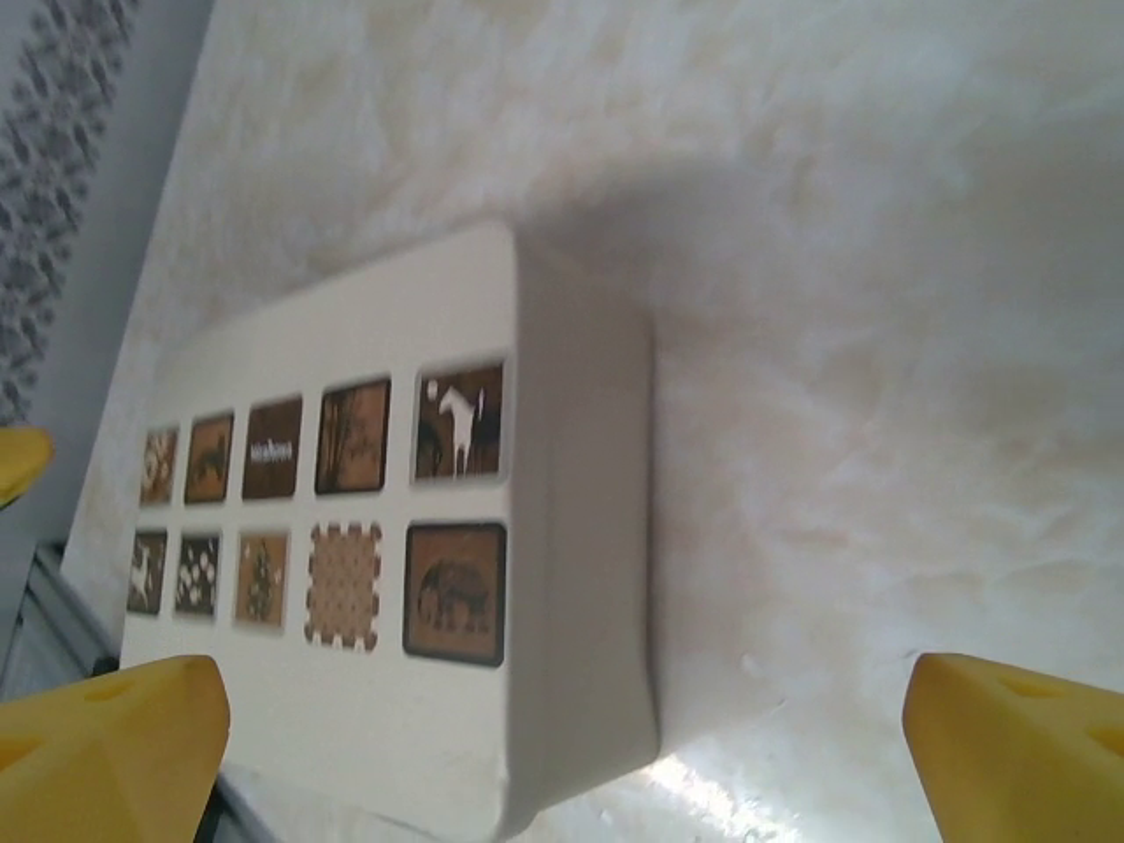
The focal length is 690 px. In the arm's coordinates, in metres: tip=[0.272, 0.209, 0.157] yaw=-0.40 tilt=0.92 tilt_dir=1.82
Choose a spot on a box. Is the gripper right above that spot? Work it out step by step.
Box: at (580, 529)
Where the gripper would land: (868, 638)
Offset right in the picture ≈ -0.067 m
Offset up in the picture ≈ 0.033 m
Picture right, in the arm's axes = (cos(yaw), sin(yaw)) = (cos(-0.40), sin(-0.40)) = (0.921, -0.389)
Picture up, in the arm's axes = (-sin(yaw), cos(yaw)) = (0.389, 0.921)
Move = offset right × picture right + offset up × picture up = -0.067 × (0.921, -0.389) + 0.033 × (0.389, 0.921) = (-0.049, 0.056) m
Goal = tip + move = (0.272, 0.209) + (-0.049, 0.056) = (0.223, 0.265) m
Distance to move = √((-0.049)² + 0.056²) = 0.074 m
Lined up (within 0.02 m)? 0.074 ≥ 0.02, so no
